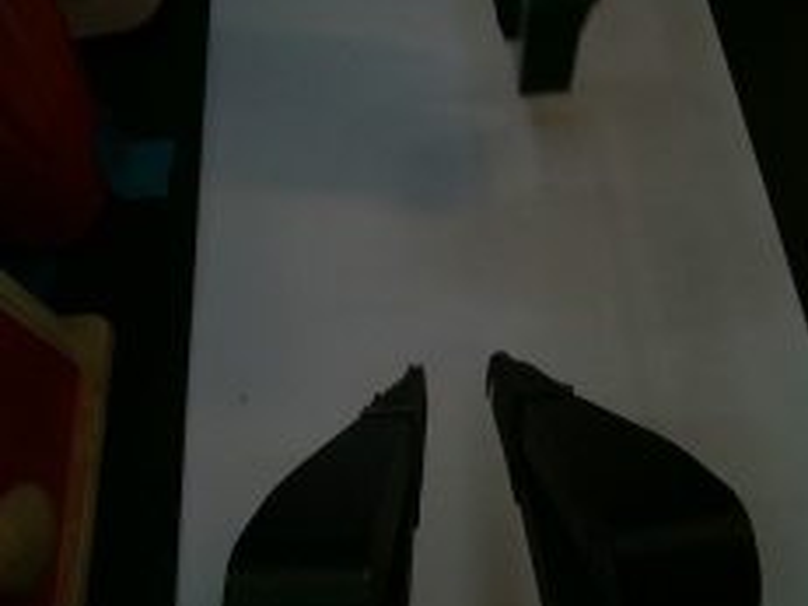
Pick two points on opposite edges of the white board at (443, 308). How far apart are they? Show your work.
Real size ≈ 24.6 cm
Endpoints: (197, 308), (799, 308)
Size in the image = 799 - 197 = 602 px
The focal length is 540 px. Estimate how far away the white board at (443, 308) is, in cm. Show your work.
Depth = focal length × real size / size in the image = 540 × 24.6 / 602 = 22.1 cm
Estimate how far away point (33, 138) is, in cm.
18.5
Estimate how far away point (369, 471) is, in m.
0.091
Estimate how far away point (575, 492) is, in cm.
8.4
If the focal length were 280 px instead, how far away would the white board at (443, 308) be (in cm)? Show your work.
Depth = focal length × real size / size in the image = 280 × 24.6 / 602 = 11.4 cm
